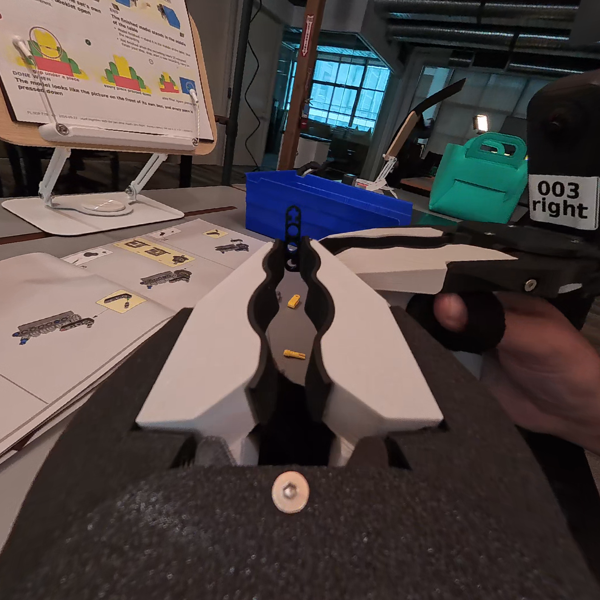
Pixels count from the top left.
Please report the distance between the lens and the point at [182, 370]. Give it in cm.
7.6 centimeters
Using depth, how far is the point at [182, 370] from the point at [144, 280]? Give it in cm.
30.5 centimeters
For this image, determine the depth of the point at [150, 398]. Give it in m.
0.070 meters
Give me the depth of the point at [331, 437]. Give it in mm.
221 millimeters
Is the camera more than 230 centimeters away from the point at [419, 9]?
yes
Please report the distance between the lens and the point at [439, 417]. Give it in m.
0.067 meters
